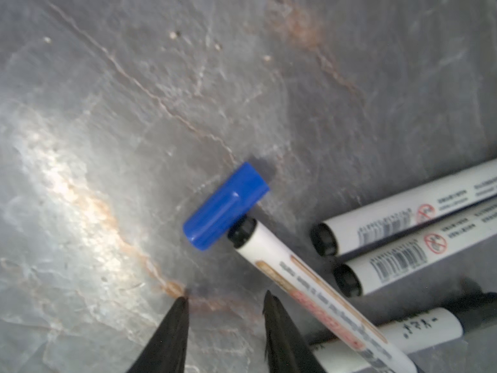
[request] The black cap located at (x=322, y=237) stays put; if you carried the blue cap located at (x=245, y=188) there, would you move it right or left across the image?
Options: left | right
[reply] right
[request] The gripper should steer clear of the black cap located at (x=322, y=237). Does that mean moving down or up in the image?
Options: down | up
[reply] down
